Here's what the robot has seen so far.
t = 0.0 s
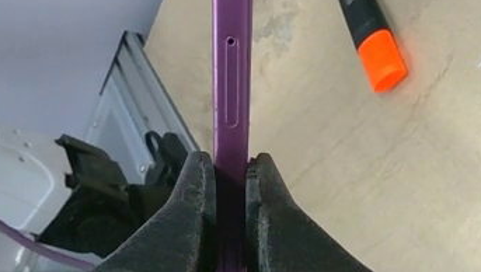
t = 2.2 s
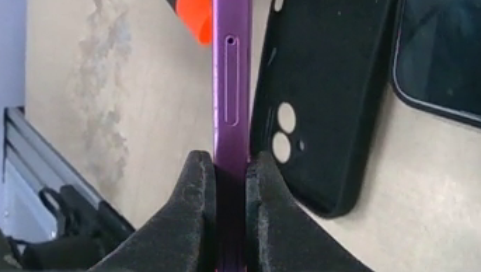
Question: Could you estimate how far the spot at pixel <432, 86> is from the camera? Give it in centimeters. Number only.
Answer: 23.9

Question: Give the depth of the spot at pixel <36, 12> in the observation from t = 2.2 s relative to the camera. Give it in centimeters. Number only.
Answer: 62.7

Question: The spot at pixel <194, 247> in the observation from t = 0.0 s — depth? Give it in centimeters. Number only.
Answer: 8.9

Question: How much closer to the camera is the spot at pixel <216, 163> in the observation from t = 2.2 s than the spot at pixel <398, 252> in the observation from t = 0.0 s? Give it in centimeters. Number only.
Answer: 24.6

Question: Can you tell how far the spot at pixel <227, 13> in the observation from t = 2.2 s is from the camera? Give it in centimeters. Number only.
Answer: 12.2

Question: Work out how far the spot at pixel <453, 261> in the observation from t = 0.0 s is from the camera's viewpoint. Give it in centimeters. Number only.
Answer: 34.5

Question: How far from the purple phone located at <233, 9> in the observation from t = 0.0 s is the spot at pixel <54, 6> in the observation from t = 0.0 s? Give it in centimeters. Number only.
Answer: 62.3

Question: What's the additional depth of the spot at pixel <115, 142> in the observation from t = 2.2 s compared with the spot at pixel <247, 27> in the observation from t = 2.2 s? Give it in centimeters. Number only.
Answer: 38.2

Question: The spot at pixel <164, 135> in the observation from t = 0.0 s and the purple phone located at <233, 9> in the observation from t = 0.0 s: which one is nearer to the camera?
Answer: purple phone located at <233, 9> in the observation from t = 0.0 s

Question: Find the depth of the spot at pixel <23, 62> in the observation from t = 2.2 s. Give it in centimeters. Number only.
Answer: 71.2

